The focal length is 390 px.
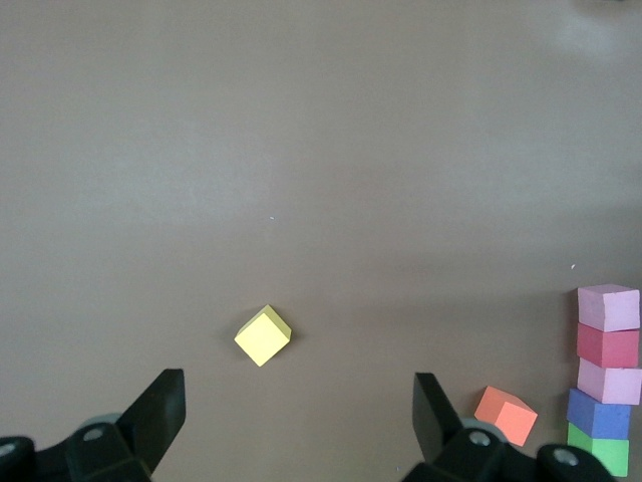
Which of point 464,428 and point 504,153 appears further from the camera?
point 504,153

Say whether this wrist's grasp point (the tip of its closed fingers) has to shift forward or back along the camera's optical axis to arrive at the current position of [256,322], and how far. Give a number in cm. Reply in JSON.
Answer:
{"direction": "forward", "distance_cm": 43.6}

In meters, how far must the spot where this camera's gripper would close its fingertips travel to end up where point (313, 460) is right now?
0.608

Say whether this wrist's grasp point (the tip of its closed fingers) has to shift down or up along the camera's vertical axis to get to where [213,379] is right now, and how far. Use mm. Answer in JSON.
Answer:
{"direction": "down", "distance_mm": 167}

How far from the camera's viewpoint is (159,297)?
0.652 m

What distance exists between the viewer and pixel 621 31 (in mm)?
642

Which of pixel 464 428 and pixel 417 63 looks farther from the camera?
pixel 417 63

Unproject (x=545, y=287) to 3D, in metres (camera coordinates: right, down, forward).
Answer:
(0.385, 0.074, 0.672)

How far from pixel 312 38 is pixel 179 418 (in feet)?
2.056

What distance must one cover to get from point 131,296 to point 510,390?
26.61 inches

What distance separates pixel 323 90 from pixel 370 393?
1.700ft

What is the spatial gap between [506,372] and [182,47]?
2.540 feet

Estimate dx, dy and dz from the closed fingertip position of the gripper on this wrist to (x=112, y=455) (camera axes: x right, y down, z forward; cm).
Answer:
(-4.3, -1.0, -6.8)

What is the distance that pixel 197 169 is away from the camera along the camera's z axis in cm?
63.7

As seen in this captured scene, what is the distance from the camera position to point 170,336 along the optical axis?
0.657 m

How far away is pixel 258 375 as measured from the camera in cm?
66.8

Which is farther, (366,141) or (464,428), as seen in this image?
(366,141)

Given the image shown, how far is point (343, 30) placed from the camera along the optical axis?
62.7 centimetres

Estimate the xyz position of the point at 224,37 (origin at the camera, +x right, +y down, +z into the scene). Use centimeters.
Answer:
(-16.1, -33.4, 62.2)

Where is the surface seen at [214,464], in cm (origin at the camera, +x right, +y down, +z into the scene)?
(-19.3, 38.5, 67.8)

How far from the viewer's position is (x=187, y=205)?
2.103 feet

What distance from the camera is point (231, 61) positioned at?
2.051 ft

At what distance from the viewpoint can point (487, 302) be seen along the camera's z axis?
0.671m

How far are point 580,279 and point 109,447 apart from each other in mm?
763

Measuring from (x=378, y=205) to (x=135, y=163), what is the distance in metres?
0.405
